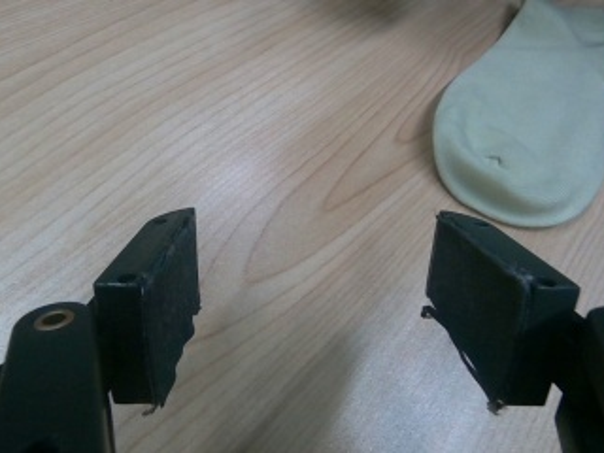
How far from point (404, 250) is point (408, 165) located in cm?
3.9

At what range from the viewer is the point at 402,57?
20.1cm

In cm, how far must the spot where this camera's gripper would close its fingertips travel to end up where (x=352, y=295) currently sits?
2.5

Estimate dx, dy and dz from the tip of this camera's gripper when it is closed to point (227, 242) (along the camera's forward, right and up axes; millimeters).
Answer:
(16, -27, 1)

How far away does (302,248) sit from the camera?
134mm

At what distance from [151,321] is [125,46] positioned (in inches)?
5.71

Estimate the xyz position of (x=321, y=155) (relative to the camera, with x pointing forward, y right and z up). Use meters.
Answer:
(0.156, 0.007, 0.027)

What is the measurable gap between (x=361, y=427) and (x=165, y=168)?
101 mm

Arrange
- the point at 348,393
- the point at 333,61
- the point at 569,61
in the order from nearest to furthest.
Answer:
1. the point at 348,393
2. the point at 333,61
3. the point at 569,61

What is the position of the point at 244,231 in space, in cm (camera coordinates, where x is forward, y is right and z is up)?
(13.3, -1.9, -0.2)

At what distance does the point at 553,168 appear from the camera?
0.178 metres

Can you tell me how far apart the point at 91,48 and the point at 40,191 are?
2.87 inches

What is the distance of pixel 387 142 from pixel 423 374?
0.090 meters

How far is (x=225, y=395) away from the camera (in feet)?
0.347

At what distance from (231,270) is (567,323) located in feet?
0.281

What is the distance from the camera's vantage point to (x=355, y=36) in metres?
0.202

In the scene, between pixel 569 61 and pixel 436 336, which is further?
pixel 569 61

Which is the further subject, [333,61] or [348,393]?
[333,61]

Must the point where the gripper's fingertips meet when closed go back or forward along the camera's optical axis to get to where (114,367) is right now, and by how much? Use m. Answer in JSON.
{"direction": "back", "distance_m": 0.049}

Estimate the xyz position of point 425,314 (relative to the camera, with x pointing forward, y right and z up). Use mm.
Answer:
(128, 38, -27)

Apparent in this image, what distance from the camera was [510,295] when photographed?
0.069 m

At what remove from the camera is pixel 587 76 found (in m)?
0.220

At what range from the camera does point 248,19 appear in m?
0.192

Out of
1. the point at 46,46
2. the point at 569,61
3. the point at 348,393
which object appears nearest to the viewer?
the point at 348,393

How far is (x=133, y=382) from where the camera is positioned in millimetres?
65

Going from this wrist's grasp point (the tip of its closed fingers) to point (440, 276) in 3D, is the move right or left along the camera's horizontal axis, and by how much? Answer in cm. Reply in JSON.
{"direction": "right", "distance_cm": 2.6}
